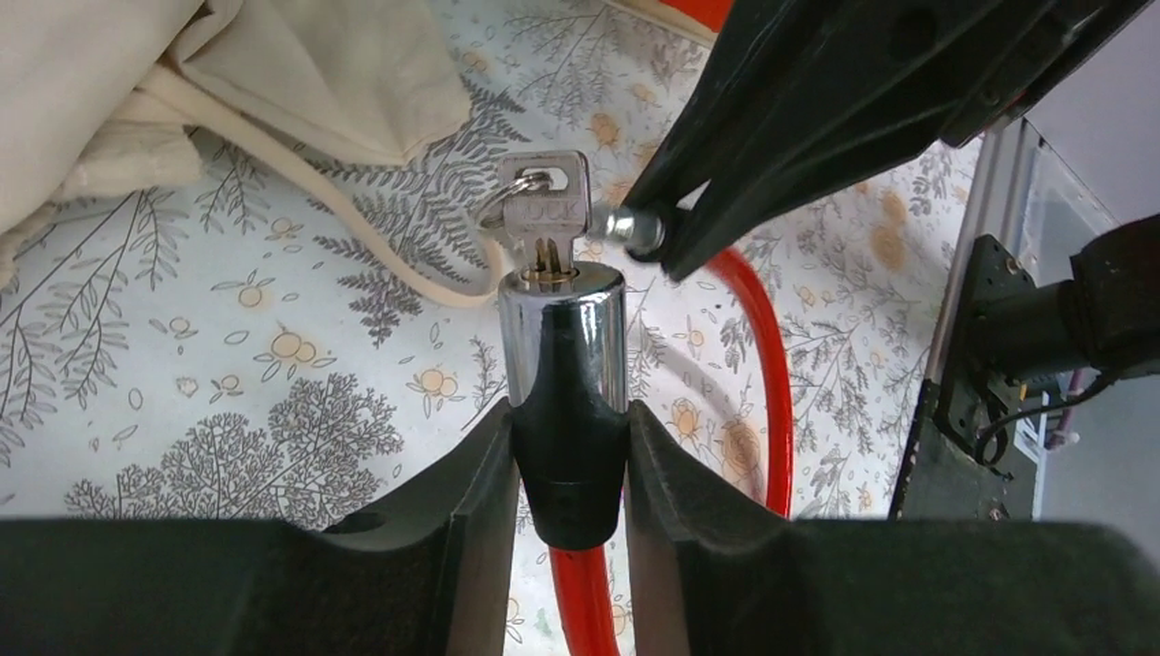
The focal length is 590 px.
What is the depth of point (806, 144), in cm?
12.6
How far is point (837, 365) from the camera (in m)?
0.377
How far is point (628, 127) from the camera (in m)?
0.353
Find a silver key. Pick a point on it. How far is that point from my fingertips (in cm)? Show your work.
Where the fingertips would meet: at (574, 408), depth ≈ 14.9 cm
Silver key: at (545, 215), depth ≈ 11.2 cm
Forward = object depth - fingertip depth = 11.2 - 14.9 = -3.7 cm
Right of the fingertips ≈ -0.5 cm
Down from the fingertips ≈ -4.1 cm
Straight-line distance = sqrt(forward^2 + right^2 + down^2) = sqrt((-3.7)^2 + (-0.5)^2 + (-4.1)^2) = 5.5 cm
